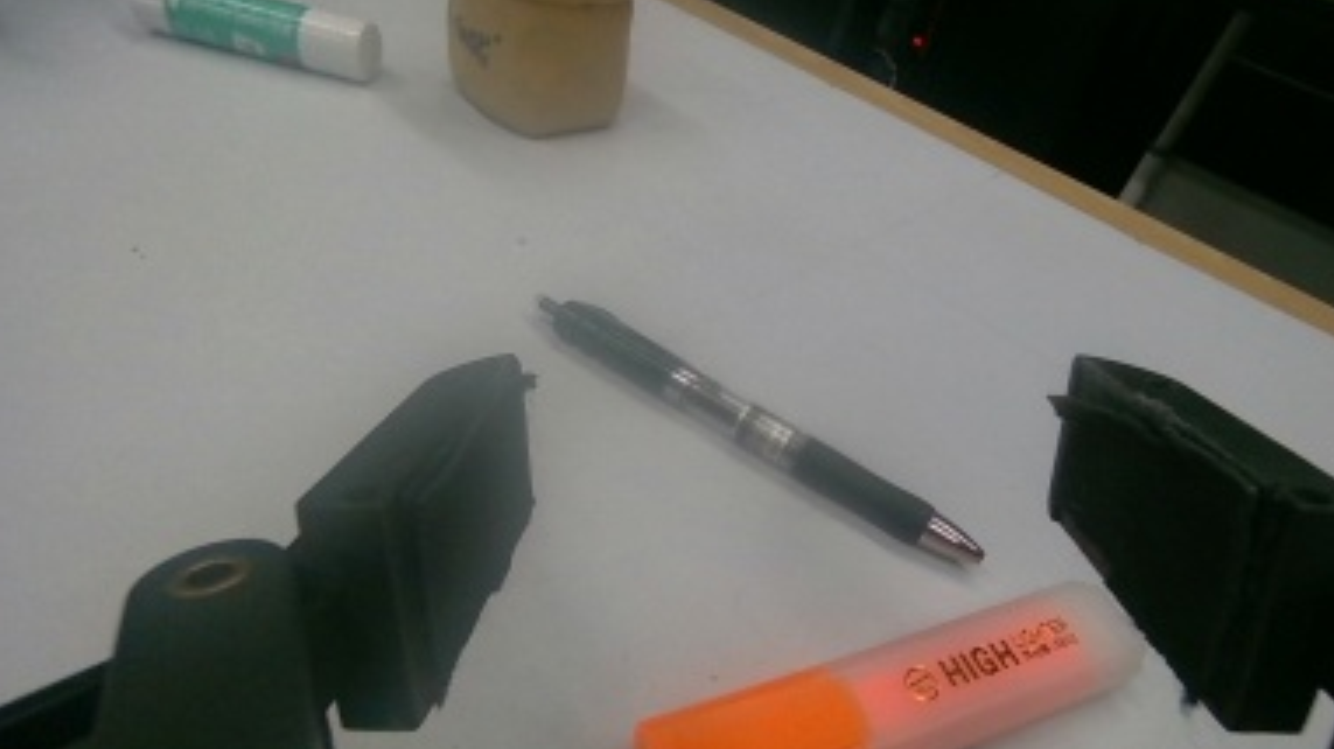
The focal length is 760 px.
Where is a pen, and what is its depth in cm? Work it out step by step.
Location: (761, 432)
Edge pixels: (537, 298), (979, 562)
Span in the image = sqrt((979 - 537)^2 + (562 - 298)^2) = 515 px
Actual span ≈ 15.2 cm
Distance = focal length * actual span / span in the image = 760 * 15.2 / 515 = 22.4 cm
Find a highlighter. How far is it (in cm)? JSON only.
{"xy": [884, 705], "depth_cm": 14.9}
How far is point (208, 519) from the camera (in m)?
0.17
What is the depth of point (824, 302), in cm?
28.3
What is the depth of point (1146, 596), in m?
0.08
